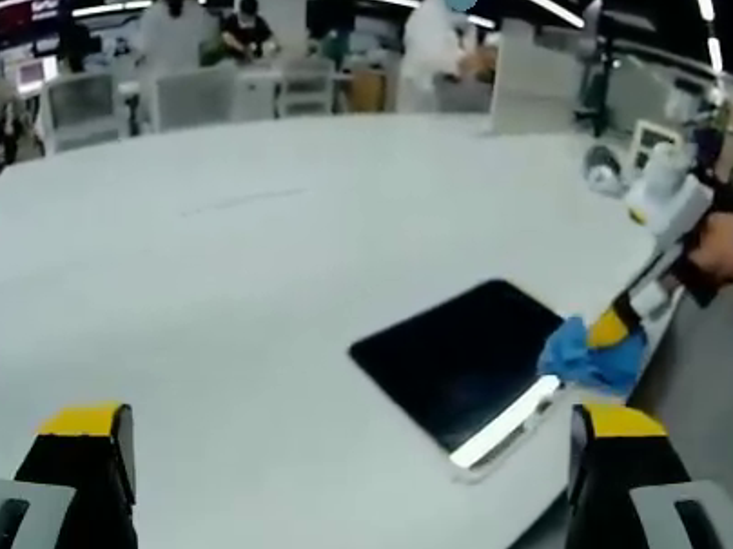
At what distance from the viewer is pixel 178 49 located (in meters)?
1.889

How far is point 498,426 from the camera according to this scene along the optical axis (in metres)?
0.275

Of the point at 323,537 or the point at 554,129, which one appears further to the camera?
the point at 554,129

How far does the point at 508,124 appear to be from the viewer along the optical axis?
1269 millimetres

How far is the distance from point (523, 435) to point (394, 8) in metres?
6.841

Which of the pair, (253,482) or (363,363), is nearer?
(253,482)

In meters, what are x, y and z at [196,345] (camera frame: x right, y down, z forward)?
(-0.153, 0.068, 0.324)

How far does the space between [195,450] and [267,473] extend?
5.6 centimetres

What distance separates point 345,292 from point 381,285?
1.73 inches

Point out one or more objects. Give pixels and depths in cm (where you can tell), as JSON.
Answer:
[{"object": "white round table", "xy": [213, 267], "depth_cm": 43.2}, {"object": "blue cleaning cloth", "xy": [594, 354], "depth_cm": 31.3}, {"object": "dark rectangular mirror", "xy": [458, 354]}]

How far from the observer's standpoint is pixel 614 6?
389.1 cm

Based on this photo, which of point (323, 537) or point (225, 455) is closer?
point (323, 537)

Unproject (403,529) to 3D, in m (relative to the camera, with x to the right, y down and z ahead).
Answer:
(0.026, 0.164, 0.206)

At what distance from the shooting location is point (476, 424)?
0.276 m

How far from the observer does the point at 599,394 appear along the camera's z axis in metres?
0.307

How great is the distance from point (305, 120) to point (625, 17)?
5973mm

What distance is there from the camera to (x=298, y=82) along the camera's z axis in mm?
3027

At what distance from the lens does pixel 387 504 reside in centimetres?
22.2
